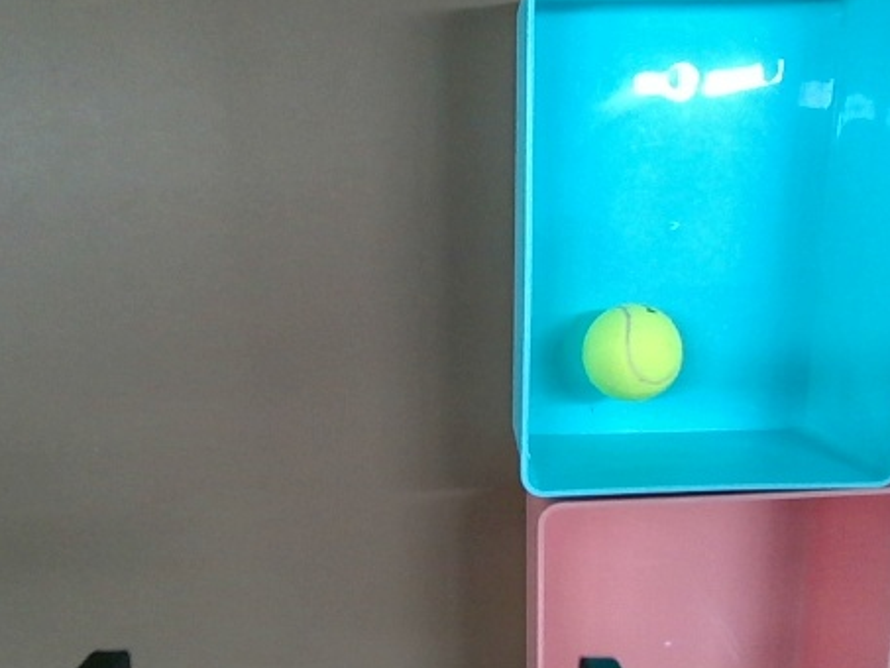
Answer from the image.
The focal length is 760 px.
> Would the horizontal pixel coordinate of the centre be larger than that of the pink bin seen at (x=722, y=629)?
no
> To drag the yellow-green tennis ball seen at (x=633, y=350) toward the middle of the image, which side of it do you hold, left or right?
left
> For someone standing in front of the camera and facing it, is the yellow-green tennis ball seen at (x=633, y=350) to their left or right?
left
